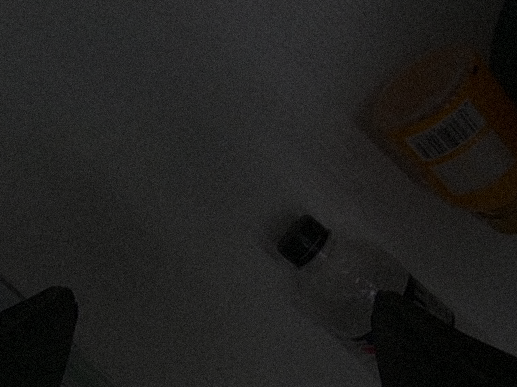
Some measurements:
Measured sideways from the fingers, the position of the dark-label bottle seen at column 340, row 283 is 6.5 cm to the right.
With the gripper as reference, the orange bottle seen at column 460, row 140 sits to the right.
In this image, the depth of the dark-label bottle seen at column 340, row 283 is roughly 32.3 cm.
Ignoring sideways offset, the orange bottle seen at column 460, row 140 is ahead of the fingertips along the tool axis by 13.5 cm.
